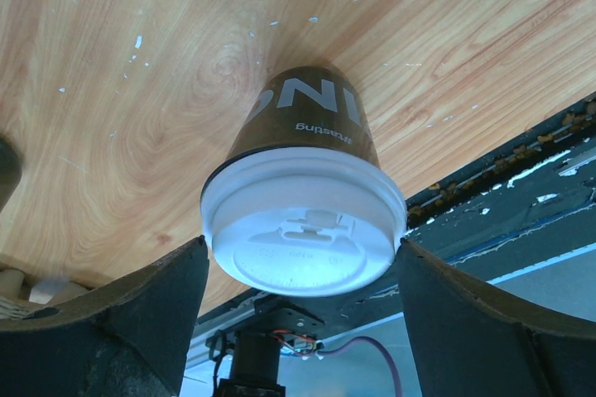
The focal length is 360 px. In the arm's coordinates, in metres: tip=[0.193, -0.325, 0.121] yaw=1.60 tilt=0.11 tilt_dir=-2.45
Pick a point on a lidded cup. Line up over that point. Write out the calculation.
Lidded cup: pixel (304, 223)
Spot straight below the gripper: (301, 243)
Offset right in the picture ≈ 0.002 m
Offset up in the picture ≈ 0.024 m
Picture right, in the arm's axes = (cos(yaw), sin(yaw)) = (cos(1.60), sin(1.60)) = (-0.029, 1.000)
Picture up, in the arm's axes = (-sin(yaw), cos(yaw)) = (-1.000, -0.029)
Move = offset right × picture right + offset up × picture up = 0.002 × (-0.029, 1.000) + 0.024 × (-1.000, -0.029) = (-0.024, 0.001) m
New position = tip + move = (0.193, -0.325) + (-0.024, 0.001) = (0.169, -0.324) m
Distance to move = √((-0.024)² + 0.001²) = 0.024 m
Lined up already (within 0.02 m)? 0.024 ≥ 0.02, so no
